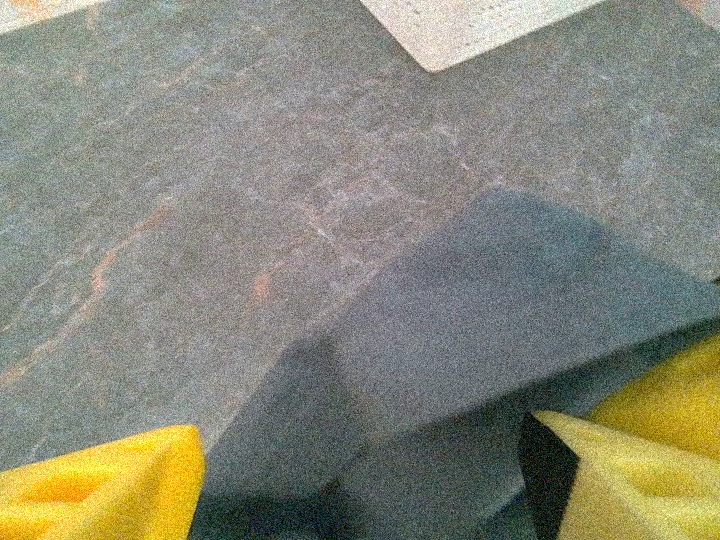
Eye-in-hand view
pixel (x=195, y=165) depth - 13.9 inches
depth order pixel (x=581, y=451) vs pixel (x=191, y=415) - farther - Pixel (x=191, y=415)
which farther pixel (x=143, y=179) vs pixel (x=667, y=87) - Pixel (x=667, y=87)
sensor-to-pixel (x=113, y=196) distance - 13.2 inches
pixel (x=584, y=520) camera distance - 2.7 inches
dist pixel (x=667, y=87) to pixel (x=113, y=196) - 20.4 inches
